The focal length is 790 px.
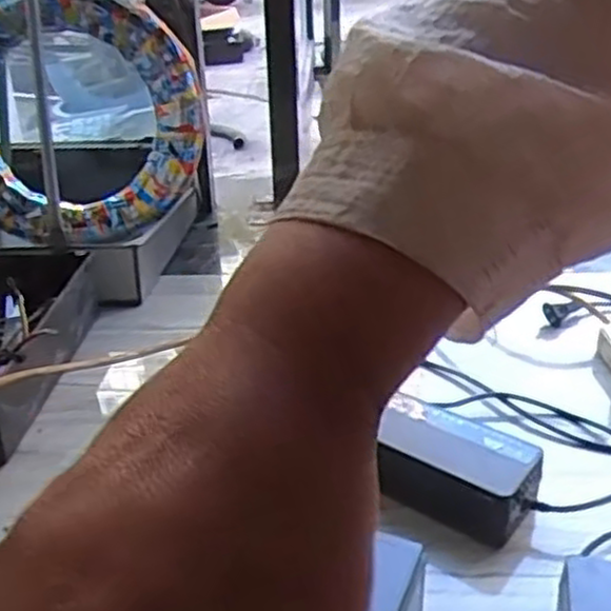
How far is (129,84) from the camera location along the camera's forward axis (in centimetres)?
235.9

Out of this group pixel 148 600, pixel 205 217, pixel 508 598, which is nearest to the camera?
pixel 148 600

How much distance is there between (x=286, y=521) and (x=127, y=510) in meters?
0.034

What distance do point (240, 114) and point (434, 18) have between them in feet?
8.251

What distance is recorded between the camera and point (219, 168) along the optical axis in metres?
2.095

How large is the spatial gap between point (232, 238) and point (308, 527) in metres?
1.125

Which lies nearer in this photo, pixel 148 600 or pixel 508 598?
pixel 148 600

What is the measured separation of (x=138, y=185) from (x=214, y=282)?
7.01 inches

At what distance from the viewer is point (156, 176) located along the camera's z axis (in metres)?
1.110

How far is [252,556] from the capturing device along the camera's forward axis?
0.554ft

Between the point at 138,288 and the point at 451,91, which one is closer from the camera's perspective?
the point at 451,91

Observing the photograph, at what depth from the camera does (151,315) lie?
1.054 metres

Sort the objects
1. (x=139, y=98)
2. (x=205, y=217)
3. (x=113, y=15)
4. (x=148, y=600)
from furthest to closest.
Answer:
(x=139, y=98)
(x=205, y=217)
(x=113, y=15)
(x=148, y=600)

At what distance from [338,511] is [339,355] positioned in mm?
36

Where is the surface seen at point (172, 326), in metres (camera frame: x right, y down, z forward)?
(-0.175, 0.027, 1.030)

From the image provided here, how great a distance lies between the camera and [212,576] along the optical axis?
0.543ft

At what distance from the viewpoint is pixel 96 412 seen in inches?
34.70

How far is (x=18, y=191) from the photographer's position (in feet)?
3.702

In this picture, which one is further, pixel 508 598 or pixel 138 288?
pixel 138 288

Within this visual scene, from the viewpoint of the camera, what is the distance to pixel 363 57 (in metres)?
0.221

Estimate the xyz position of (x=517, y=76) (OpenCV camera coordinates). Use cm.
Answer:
(5.3, -5.8, 20.2)

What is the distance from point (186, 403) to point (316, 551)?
0.045 meters

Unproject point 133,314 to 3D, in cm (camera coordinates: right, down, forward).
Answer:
(-23.3, 1.2, 105.8)
